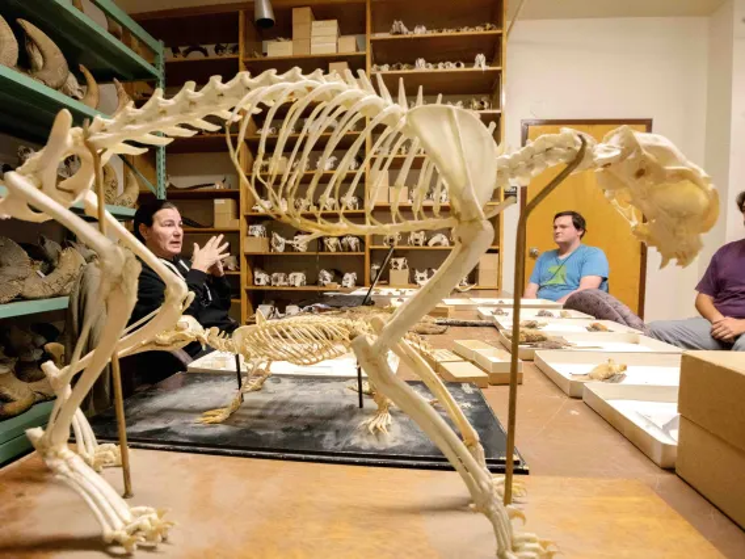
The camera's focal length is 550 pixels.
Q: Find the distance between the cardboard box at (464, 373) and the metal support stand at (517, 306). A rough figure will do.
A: 62 centimetres
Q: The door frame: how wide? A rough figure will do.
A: 96 centimetres
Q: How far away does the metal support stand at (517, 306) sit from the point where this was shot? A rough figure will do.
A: 87 centimetres
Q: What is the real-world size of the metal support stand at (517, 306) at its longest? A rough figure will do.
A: 58 centimetres
